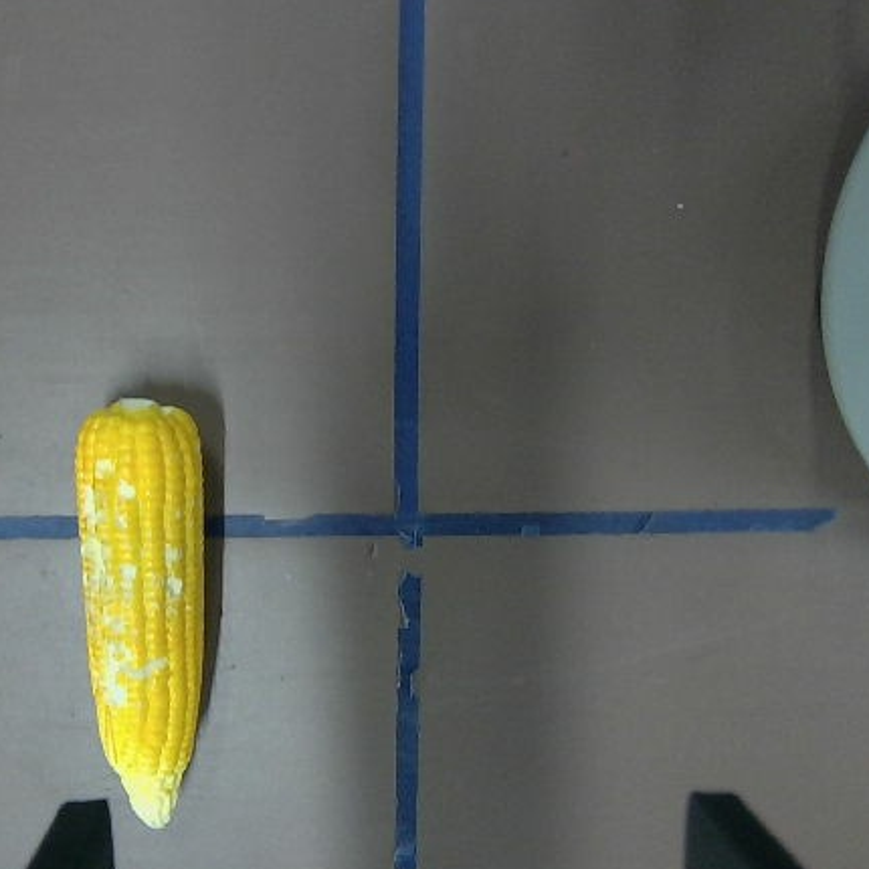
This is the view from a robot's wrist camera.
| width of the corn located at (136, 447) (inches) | 1.7 |
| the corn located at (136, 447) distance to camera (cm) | 33.0 |
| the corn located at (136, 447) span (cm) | 16.8 |
